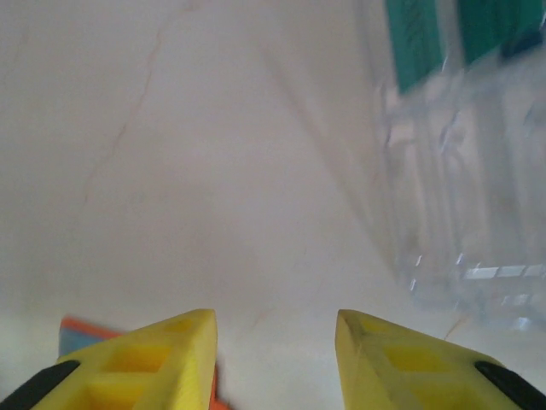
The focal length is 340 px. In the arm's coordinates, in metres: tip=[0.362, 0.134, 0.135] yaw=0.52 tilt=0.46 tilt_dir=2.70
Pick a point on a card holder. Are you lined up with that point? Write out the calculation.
Card holder: pixel (77, 329)
Where the gripper would land: (328, 242)
Gap right in the image ≈ -0.208 m
Gap up in the image ≈ -0.087 m
Image right, in the arm's axes = (cos(yaw), sin(yaw)) = (cos(0.52), sin(0.52)) = (0.868, 0.497)
Image up, in the arm's axes = (-sin(yaw), cos(yaw)) = (-0.497, 0.868)
Move = gap right × image right + gap up × image up = -0.208 × (0.868, 0.497) + (-0.087) × (-0.497, 0.868) = (-0.137, -0.179) m
Target = tip + move = (0.362, 0.134) + (-0.137, -0.179) = (0.225, -0.045) m
Distance to move = √((-0.137)² + (-0.179)²) = 0.225 m
Lined up (within 0.02 m)? 0.225 ≥ 0.02, so no
